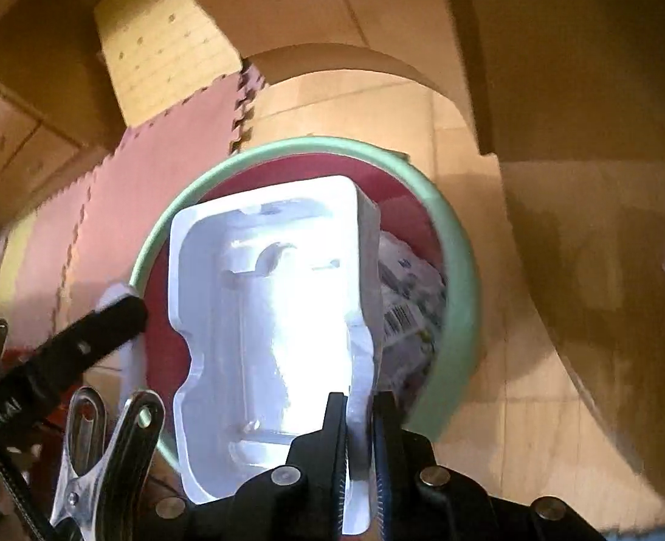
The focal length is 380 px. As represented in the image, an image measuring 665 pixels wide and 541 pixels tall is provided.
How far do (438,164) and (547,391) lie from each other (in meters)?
0.320

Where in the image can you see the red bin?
(459, 288)

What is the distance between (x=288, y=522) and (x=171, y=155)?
2.775 ft

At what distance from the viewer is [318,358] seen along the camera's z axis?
140mm

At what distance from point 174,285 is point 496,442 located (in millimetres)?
347

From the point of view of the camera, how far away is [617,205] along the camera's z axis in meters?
0.253

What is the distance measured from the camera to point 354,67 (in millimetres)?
627

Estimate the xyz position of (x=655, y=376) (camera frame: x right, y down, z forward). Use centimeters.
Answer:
(24.7, 7.5, 19.9)

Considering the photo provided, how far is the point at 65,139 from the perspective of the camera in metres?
0.852

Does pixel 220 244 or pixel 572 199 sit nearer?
pixel 220 244

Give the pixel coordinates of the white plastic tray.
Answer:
(272, 337)

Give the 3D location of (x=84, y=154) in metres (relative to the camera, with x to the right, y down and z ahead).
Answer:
(-0.785, -0.383, 0.952)

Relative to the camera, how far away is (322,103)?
24.73 inches

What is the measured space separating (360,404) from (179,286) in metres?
0.086

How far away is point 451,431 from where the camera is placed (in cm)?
35.8

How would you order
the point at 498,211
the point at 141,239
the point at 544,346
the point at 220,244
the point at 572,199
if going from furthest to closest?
the point at 141,239
the point at 498,211
the point at 544,346
the point at 572,199
the point at 220,244

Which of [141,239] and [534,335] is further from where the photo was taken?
[141,239]

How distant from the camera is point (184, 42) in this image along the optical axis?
78.2 centimetres

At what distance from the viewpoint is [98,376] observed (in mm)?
647
